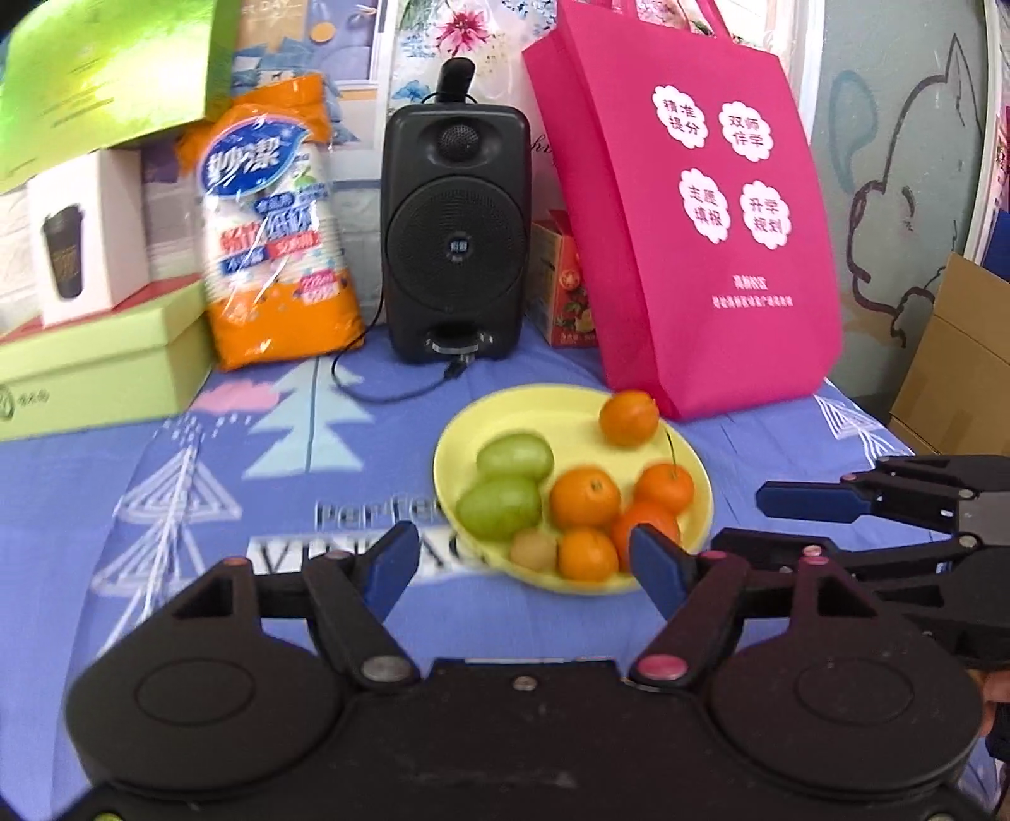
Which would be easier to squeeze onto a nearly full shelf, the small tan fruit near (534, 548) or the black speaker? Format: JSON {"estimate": "the small tan fruit"}
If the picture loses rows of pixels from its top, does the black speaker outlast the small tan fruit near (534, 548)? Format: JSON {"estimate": "no"}
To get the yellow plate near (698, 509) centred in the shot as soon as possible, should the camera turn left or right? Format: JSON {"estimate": "right"}
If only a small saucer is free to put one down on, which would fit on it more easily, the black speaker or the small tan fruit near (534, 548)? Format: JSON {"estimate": "the small tan fruit"}
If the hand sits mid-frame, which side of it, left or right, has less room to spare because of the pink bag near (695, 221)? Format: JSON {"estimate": "right"}
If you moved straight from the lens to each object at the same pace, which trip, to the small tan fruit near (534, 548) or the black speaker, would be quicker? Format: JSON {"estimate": "the small tan fruit"}
